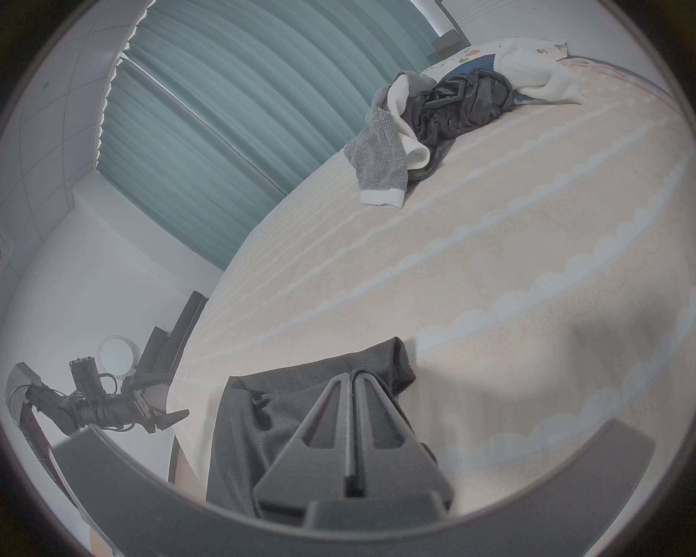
From where the picture was taken, pixel (378, 314) is about 6 in away.
The straight-line distance between pixel (297, 273) and pixel (297, 132) is 56 in.
By my estimate, pixel (340, 116) is 43 in from the camera.
The distance from pixel (458, 438) to pixel (340, 116) is 64 in.
The z-distance from the camera to pixel (297, 273) is 13 in.
Of pixel (187, 279) and pixel (329, 126), the camera is closer to pixel (329, 126).
In this image, the depth of pixel (458, 438) is roughly 3 in.
Pixel (329, 126) lies at a distance from pixel (378, 314) of about 60 in.
